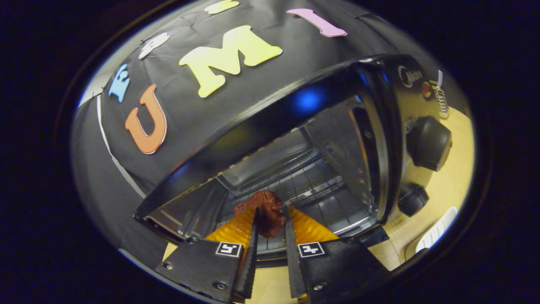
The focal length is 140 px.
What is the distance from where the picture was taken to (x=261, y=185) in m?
0.296

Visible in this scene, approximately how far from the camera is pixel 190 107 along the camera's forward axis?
388 millimetres

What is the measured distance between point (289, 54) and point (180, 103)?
1.375ft

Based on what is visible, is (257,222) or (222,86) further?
(222,86)

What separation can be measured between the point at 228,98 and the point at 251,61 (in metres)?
0.157

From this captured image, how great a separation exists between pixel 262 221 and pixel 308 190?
13.2 cm

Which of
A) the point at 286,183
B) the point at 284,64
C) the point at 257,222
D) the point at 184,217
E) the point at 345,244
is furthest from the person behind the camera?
the point at 284,64

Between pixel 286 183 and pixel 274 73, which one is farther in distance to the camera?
pixel 274 73

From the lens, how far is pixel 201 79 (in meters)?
0.347

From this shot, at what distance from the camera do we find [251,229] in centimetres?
8.5

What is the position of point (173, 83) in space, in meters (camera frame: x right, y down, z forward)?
(-0.376, -0.312, 0.345)

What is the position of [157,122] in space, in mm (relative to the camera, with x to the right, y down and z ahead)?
(-444, -144, 376)

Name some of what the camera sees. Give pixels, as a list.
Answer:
- wire rack [303, 185]
- oven [295, 97]

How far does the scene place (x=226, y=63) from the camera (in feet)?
1.066

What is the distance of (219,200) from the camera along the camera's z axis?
0.888 feet

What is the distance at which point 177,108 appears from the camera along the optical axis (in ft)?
1.246

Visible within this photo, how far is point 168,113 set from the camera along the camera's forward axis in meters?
0.378

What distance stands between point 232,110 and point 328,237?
42.4 centimetres
